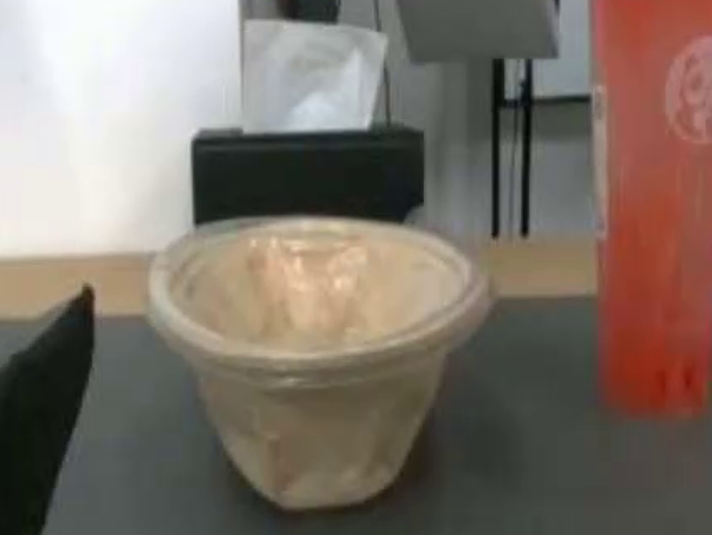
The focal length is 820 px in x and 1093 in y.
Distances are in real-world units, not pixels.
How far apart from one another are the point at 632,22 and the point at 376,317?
162mm

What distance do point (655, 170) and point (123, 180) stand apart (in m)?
0.571

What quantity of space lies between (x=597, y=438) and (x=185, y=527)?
0.655ft

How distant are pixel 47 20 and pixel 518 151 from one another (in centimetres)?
211.5

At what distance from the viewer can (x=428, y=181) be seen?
281.6 centimetres

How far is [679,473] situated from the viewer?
0.358 metres

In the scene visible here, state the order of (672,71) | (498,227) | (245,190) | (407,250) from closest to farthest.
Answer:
(672,71), (407,250), (245,190), (498,227)

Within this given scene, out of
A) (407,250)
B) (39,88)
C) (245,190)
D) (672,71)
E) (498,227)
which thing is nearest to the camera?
(672,71)

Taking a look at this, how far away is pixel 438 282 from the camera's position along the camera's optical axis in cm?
40.1

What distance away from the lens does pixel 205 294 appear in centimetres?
39.8

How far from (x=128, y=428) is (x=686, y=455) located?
276mm

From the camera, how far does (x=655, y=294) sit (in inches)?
15.68

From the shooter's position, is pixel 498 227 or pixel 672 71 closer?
pixel 672 71

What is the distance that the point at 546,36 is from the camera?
70.07 inches

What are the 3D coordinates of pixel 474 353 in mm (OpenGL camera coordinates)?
(74, -41, -508)

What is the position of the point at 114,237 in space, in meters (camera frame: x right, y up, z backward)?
(-0.246, 0.022, -0.822)

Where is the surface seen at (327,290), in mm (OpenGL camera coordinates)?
(-16, -10, -441)

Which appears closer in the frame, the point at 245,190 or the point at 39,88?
the point at 245,190

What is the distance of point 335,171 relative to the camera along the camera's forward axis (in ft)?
2.233

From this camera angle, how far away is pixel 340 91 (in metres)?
0.727

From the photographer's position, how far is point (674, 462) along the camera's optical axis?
1.207ft

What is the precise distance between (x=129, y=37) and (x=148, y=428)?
46.4cm
